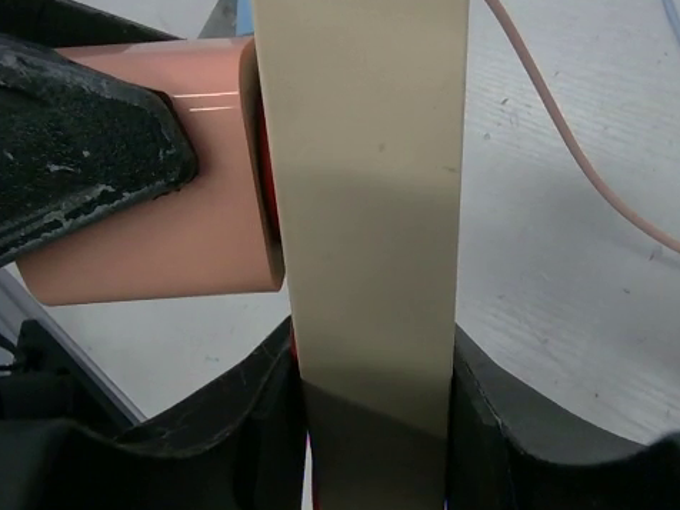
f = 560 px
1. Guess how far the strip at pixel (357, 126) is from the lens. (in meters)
~0.083 m
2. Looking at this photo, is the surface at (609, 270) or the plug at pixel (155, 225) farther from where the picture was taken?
the surface at (609, 270)
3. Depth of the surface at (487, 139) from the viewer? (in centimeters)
~27.7 cm
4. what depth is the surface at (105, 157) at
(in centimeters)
~7.9 cm
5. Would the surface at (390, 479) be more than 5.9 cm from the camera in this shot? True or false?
true
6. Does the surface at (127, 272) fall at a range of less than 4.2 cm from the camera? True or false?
false
